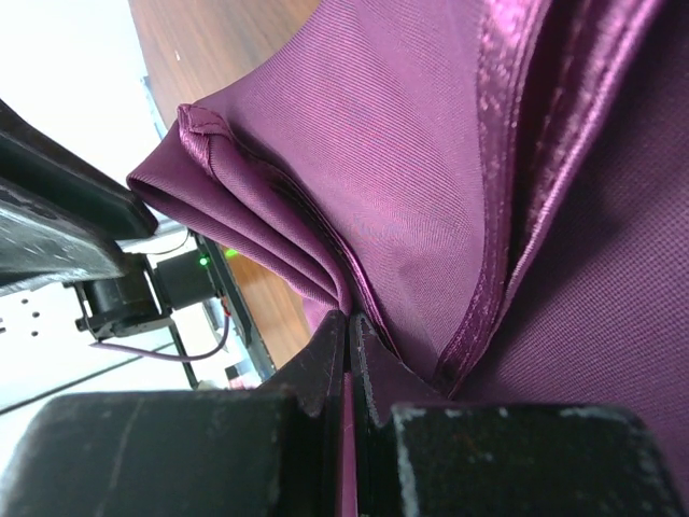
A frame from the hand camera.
Where along the depth axis is point column 417, row 126, counting from the camera in millimetres? Don't use digits. eighty-nine millimetres
Where along the depth axis is point column 89, row 86, counting from the camera in millimetres? Don't use digits. five hundred fifty-nine millimetres
Where along the depth axis is point column 216, row 154, counting from the camera in millimetres? Don't use digits. one hundred thirty-six millimetres
Where along the depth axis is point column 123, row 196, counting from the camera in millimetres? Don't use digits. one hundred twenty millimetres
Where along the depth axis is point column 580, row 269, counting from the camera in millimetres? Don't use digits. sixty-eight millimetres
